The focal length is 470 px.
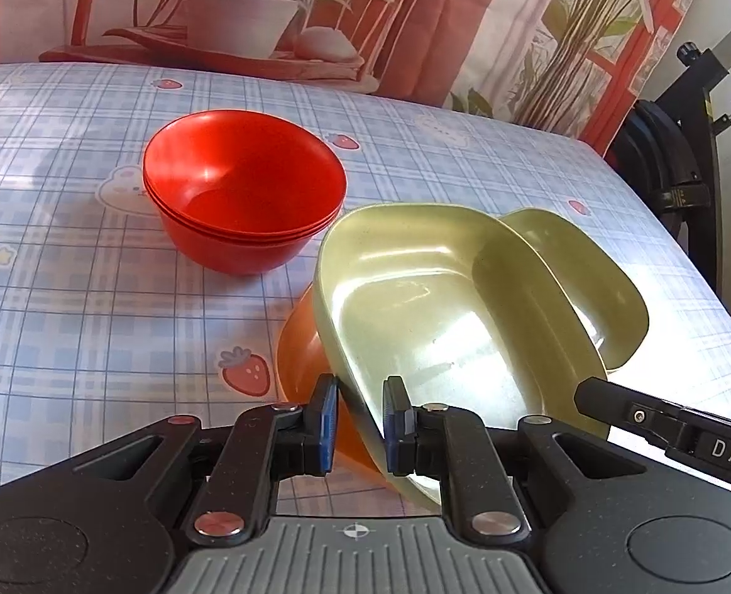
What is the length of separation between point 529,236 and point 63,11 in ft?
1.91

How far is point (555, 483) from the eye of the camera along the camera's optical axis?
7.1cm

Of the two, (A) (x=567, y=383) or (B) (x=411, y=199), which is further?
(B) (x=411, y=199)

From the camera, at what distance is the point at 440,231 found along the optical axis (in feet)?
0.76

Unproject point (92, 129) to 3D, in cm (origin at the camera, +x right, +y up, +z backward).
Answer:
(-22.2, 13.4, -31.9)

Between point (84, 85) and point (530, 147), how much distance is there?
0.52 metres

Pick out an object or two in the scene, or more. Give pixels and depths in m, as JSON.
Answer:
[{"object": "stacked red bowls", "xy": [241, 188], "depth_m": 0.307}, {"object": "held green plate", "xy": [429, 327], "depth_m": 0.211}, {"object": "checked tablecloth", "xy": [21, 289], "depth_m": 0.214}]

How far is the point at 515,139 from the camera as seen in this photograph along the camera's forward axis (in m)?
0.56

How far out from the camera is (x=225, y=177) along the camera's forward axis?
30.2 centimetres

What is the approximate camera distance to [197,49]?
1.653ft

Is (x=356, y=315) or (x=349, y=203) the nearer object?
(x=356, y=315)

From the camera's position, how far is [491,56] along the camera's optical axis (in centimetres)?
62.9

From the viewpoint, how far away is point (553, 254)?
14.96 inches

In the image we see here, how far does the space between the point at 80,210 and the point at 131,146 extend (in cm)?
8.2

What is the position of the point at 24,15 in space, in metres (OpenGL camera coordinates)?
(-0.415, 0.336, -0.378)

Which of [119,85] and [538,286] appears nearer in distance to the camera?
[538,286]

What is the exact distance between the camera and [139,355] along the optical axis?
0.723ft

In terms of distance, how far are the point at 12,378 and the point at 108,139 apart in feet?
0.70
